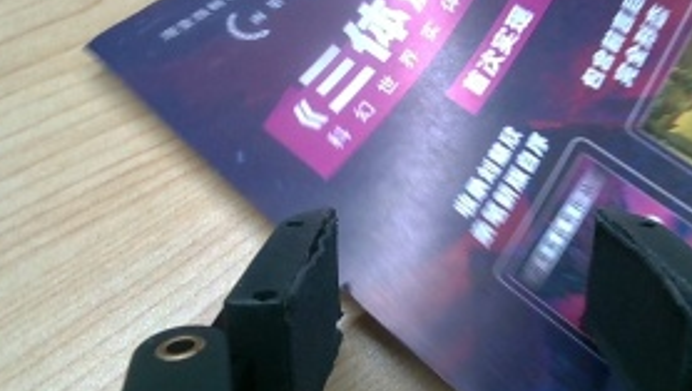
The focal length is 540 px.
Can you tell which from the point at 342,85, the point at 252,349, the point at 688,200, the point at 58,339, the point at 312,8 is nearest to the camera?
the point at 252,349

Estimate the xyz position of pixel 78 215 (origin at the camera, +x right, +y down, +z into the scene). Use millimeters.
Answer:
(-62, 5, 135)

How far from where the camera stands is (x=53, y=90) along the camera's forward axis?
161 millimetres

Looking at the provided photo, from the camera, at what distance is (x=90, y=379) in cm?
11.1

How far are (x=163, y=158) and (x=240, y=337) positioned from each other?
86 mm

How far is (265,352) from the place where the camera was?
69mm

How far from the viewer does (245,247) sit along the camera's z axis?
126mm

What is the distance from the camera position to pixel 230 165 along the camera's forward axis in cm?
13.9

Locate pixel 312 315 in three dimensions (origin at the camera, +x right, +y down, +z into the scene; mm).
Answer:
(-5, 17, 79)

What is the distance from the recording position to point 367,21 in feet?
0.499

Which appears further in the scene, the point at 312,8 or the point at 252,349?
the point at 312,8

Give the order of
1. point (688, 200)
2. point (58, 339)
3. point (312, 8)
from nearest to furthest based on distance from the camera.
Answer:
1. point (688, 200)
2. point (58, 339)
3. point (312, 8)

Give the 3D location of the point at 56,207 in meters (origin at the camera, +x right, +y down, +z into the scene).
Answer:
(-0.068, 0.003, 0.137)

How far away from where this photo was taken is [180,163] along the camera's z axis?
142mm

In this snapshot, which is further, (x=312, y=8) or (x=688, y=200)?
(x=312, y=8)

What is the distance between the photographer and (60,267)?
12.7cm

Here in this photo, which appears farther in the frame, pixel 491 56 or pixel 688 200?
pixel 491 56

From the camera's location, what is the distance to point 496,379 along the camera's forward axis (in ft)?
0.293

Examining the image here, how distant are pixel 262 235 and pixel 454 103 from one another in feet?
0.174

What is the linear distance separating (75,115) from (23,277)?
49mm

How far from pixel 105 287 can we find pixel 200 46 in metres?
0.072

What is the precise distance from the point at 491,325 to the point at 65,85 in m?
0.135
